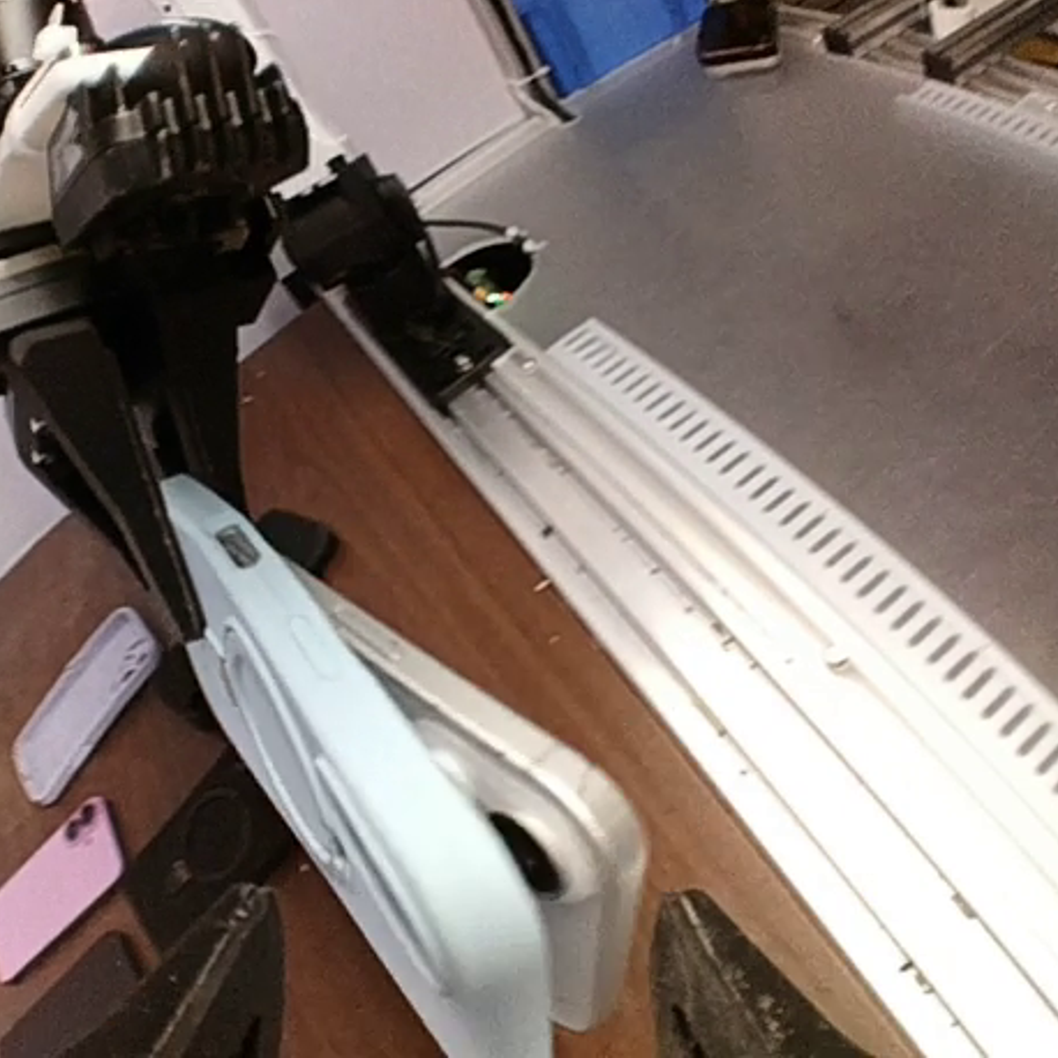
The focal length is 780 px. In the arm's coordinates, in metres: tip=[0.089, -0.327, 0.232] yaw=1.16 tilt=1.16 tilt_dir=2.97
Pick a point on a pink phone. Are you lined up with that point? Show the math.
Pink phone: pixel (77, 867)
Where the gripper would land if lowered straight down: (469, 930)
Gap right in the picture ~ -0.386 m
Gap up in the picture ~ 0.074 m
Picture right, in the arm's axes = (cos(yaw), sin(yaw)) = (cos(1.16), sin(1.16)) = (0.399, 0.917)
Picture up, in the arm's axes = (-sin(yaw), cos(yaw)) = (-0.917, 0.399)
Move = gap right * picture right + gap up * picture up = -0.386 * (0.399, 0.917) + 0.074 * (-0.917, 0.399) = (-0.222, -0.324) m
Goal = tip + move = (0.089, -0.327) + (-0.222, -0.324) = (-0.133, -0.651) m
Length of the move = sqrt((-0.222)**2 + (-0.324)**2) = 0.393 m
Lined up (within 0.02 m)? 0.393 >= 0.02, so no
